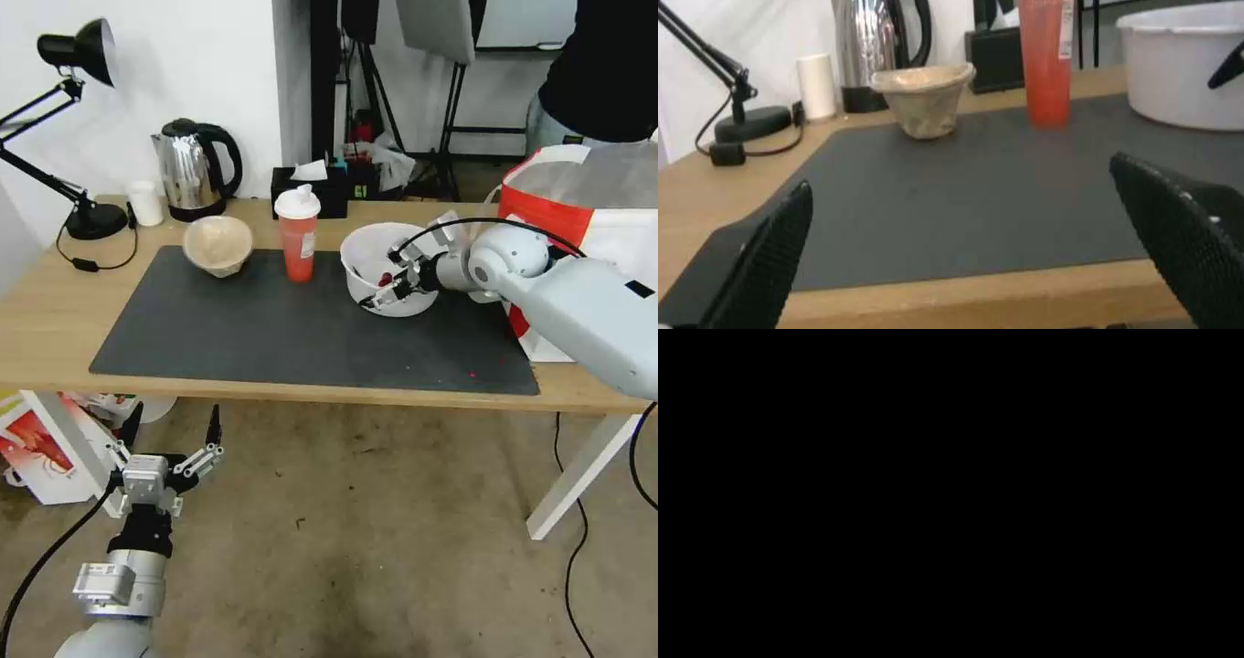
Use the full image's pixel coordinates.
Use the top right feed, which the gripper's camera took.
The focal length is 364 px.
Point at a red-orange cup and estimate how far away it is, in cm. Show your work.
Pixel: (1045, 30)
Opposite edges: (1017, 5), (1074, 9)
Size in the image = √((1074 − 1017)² + (9 − 5)²) = 57 px
Actual size ≈ 7.1 cm
Distance = focal length × actual size / size in the image = 364 × 7.1 / 57 = 45.3 cm
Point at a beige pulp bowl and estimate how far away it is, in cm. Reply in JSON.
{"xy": [926, 96], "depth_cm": 46.5}
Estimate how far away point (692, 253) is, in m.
0.324
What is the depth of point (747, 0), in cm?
87.9
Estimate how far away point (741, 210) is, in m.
0.397
